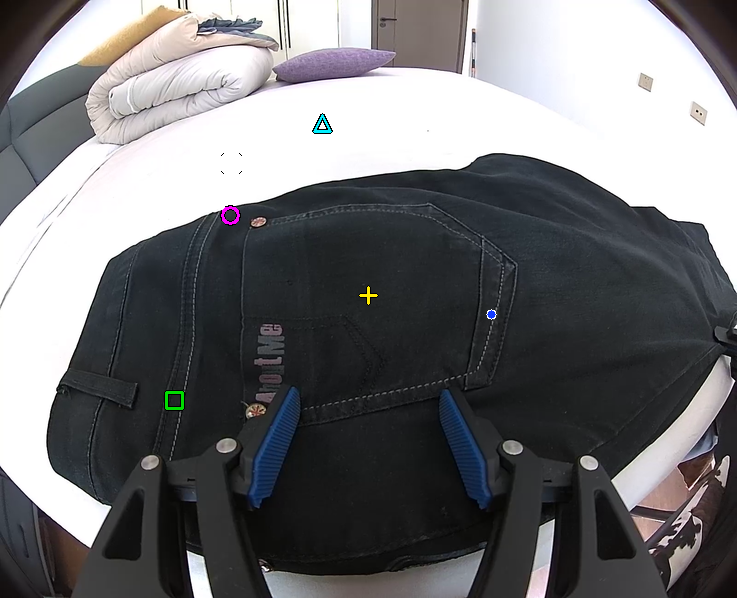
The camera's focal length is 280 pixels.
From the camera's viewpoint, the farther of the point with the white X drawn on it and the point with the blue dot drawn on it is the point with the white X drawn on it.
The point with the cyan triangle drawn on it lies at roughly 12.5 inches from the camera.
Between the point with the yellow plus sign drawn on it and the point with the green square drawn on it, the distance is 4.5 inches.
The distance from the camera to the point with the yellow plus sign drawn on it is 5.2 inches.
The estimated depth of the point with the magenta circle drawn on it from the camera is 6.1 inches.
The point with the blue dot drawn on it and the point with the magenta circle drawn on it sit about 6.4 inches from each other.
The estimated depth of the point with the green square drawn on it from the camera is 4.5 inches.
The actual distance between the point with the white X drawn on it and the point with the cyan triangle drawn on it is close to 5.6 inches.
